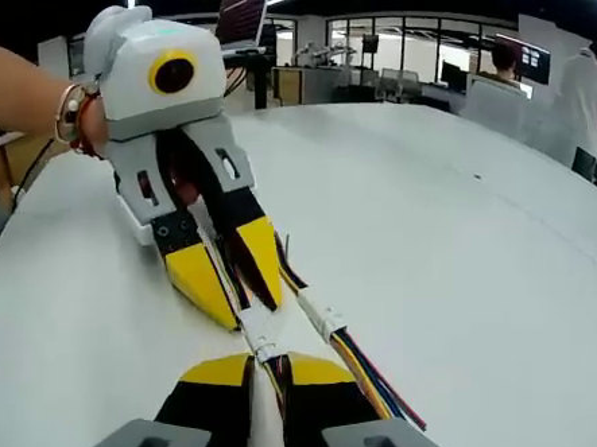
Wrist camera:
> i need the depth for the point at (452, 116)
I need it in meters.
Maybe 0.841 meters.
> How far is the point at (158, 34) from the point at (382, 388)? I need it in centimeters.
Approximately 20.1 centimeters.
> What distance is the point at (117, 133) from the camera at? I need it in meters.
Approximately 0.133 meters.
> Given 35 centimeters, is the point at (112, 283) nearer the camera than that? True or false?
true
